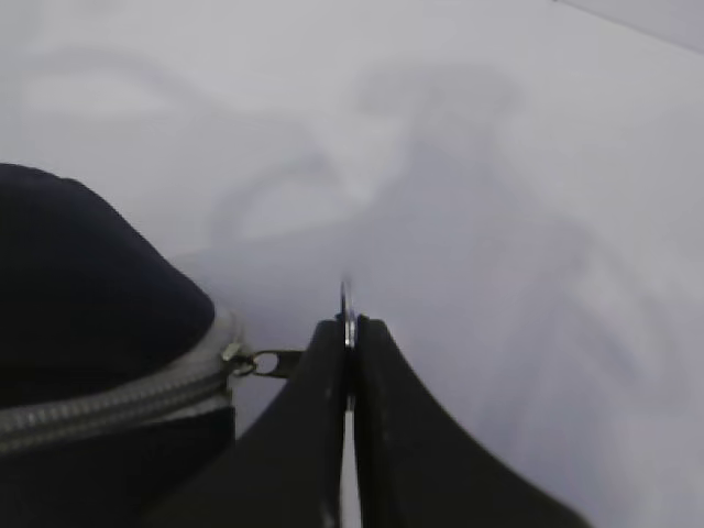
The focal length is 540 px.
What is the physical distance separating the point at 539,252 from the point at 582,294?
29mm

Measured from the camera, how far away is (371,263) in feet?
0.895

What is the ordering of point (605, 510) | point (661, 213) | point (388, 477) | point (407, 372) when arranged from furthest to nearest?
point (661, 213)
point (605, 510)
point (407, 372)
point (388, 477)

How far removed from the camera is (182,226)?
0.277 m

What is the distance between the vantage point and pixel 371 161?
300 mm

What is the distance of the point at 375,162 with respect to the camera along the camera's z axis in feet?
0.983

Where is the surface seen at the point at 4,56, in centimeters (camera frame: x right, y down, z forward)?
(-20.5, -11.0, 31.8)

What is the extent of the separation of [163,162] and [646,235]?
26.1cm

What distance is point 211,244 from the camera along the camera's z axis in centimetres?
27.3

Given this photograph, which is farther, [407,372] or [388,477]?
[407,372]

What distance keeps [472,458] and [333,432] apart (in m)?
0.019

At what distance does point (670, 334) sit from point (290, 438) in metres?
0.251

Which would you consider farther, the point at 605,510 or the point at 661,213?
the point at 661,213

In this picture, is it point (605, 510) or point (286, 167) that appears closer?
point (605, 510)

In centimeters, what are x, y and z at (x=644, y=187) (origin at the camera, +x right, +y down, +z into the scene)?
(16.1, -3.1, 30.2)

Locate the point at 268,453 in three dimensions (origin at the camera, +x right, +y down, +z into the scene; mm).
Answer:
(-11, 27, 70)

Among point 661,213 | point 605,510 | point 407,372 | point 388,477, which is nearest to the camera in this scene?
point 388,477

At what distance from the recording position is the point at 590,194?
29.8cm

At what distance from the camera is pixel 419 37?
13.42 inches

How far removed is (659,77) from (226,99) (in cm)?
26.5

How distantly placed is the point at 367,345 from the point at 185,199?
0.680ft

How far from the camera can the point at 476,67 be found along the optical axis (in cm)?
33.3

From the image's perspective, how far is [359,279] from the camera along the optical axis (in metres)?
0.269
